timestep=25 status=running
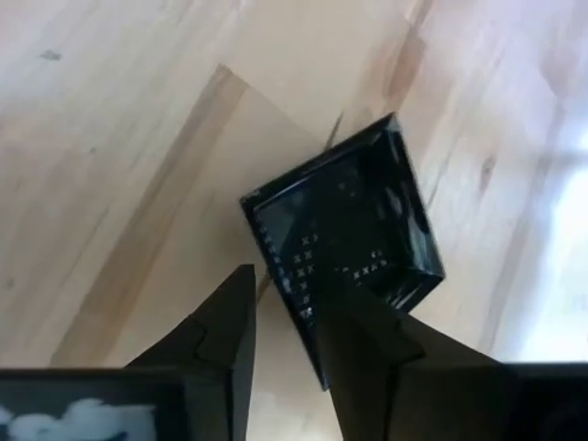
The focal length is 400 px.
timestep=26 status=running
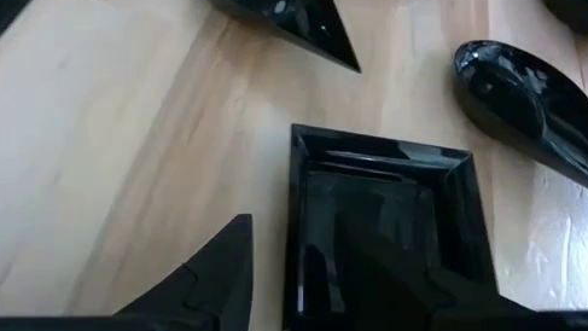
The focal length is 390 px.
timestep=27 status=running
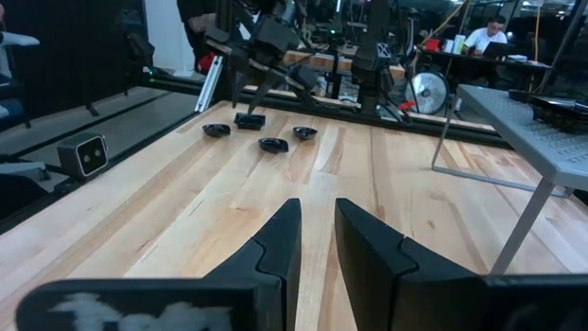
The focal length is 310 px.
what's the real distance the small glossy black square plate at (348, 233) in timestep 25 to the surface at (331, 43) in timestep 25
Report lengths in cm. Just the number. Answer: 6.3
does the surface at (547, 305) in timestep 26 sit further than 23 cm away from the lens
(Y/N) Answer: N
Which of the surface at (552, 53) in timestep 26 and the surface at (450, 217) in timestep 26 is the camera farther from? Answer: surface at (552, 53) in timestep 26
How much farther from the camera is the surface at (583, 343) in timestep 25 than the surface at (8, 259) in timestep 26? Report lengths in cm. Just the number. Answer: 15.5
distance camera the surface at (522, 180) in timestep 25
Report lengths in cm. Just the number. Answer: 20.6
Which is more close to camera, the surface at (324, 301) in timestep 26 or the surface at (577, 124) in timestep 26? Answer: surface at (324, 301) in timestep 26
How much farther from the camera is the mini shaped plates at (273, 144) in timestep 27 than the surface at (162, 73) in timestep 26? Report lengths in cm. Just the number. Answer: 40.8
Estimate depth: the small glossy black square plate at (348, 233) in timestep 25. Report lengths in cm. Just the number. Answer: 13.6
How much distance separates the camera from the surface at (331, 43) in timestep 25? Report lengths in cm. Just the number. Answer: 13.3
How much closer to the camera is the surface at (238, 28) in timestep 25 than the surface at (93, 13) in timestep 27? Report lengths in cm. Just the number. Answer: 276.2
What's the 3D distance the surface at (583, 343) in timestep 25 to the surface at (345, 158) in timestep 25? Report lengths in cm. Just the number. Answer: 21.7
